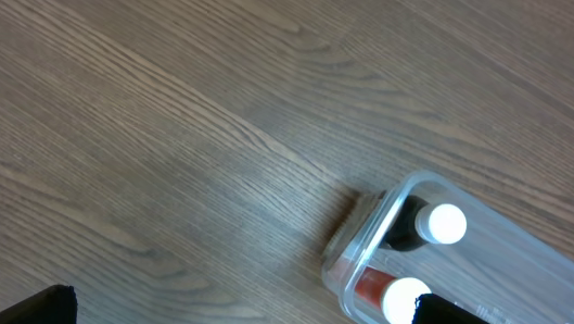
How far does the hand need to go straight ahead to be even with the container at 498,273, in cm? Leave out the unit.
23
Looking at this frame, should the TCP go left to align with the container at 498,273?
No.
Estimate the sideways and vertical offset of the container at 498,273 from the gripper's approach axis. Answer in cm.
28 right; 18 down
